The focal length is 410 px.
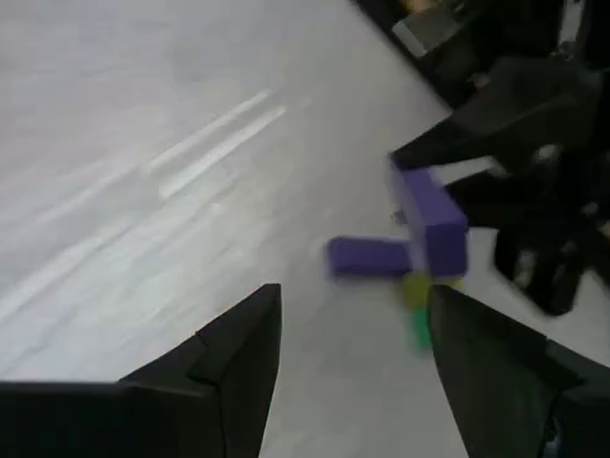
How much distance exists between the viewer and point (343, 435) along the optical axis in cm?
26.3

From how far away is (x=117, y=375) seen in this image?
0.215 meters

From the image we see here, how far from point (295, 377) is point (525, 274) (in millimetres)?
155

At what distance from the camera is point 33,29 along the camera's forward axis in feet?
0.901

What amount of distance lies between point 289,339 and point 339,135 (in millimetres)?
199

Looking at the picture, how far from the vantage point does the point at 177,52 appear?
329 millimetres

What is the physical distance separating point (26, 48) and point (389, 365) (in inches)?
12.98

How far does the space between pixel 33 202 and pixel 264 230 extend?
143 millimetres

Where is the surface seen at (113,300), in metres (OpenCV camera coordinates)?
(-0.107, 0.040, 0.229)

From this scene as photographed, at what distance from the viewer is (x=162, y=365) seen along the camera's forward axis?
64 millimetres

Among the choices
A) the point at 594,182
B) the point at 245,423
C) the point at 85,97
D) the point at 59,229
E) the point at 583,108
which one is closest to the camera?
the point at 245,423

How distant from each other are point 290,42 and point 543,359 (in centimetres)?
40.1

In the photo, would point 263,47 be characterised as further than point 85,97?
Yes

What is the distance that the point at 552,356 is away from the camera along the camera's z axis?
0.214ft

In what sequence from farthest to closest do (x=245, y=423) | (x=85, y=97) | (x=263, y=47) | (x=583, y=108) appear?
1. (x=263, y=47)
2. (x=85, y=97)
3. (x=583, y=108)
4. (x=245, y=423)

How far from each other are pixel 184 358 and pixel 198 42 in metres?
0.337

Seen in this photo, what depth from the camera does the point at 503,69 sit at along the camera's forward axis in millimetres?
202

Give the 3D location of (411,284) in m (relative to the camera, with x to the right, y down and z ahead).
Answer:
(0.088, 0.046, 0.342)

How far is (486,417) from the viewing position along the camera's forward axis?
7.4 centimetres

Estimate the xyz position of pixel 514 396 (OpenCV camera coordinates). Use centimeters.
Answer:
(3.3, 2.7, 6.5)

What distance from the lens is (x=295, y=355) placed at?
0.884ft

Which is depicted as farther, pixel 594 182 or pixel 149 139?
pixel 149 139

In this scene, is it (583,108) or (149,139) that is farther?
(149,139)
